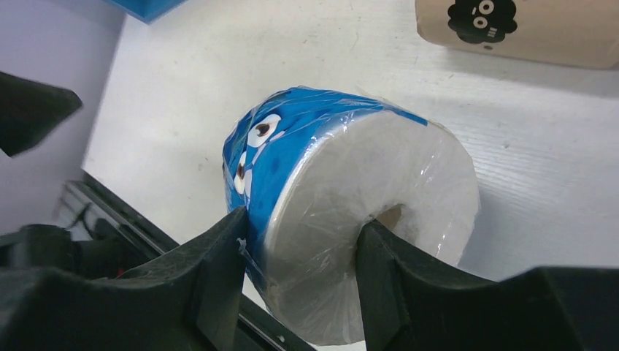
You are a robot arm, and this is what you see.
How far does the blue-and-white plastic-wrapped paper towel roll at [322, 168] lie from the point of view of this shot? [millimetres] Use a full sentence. The distance between the lens and the blue-and-white plastic-wrapped paper towel roll at [322, 168] is 112 millimetres.
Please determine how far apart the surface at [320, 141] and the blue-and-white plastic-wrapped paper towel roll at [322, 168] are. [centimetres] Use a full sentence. The real-world distance between the surface at [320, 141] and the blue-and-white plastic-wrapped paper towel roll at [322, 168] is approximately 1.0 centimetres.
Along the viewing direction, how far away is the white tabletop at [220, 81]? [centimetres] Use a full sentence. Measured from the camera, the white tabletop at [220, 81] is 42.8 centimetres away.
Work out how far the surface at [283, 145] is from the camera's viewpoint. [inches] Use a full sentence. The surface at [283, 145] sits 4.9 inches from the camera.
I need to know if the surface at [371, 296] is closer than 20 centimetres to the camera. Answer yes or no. Yes
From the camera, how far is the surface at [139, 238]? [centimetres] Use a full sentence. The surface at [139, 238] appears at a camera distance of 47.2 centimetres.
